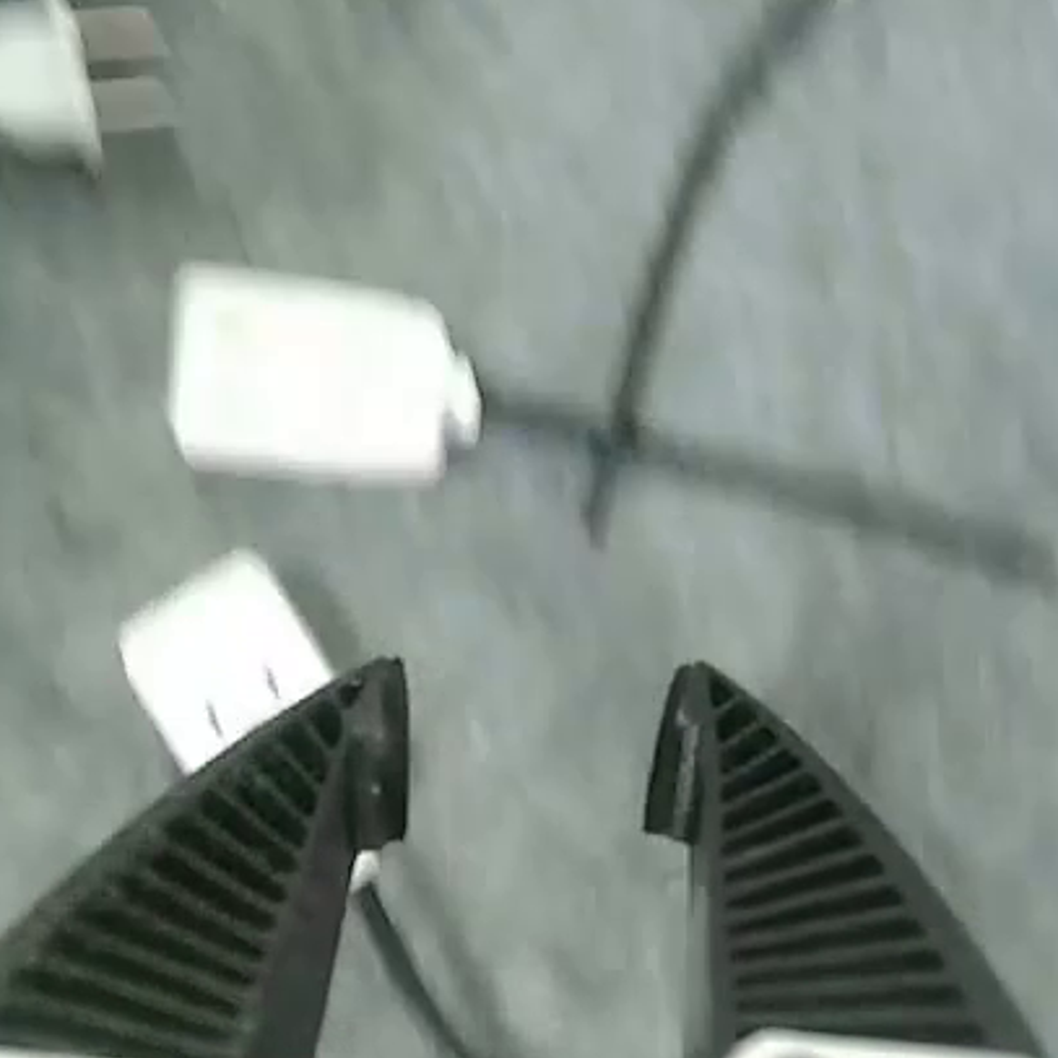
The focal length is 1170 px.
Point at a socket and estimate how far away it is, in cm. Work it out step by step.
Position in the image: (230, 656)
Opposite edges: (140, 706), (295, 609)
Size in pixels = sqrt((295 - 140)**2 + (706 - 609)**2) = 183 px
Actual size ~ 3.1 cm
Depth = focal length * actual size / size in pixels = 1170 * 3.1 / 183 = 19.8 cm
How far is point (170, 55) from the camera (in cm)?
22.7
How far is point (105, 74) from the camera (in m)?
0.225
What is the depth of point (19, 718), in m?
0.221
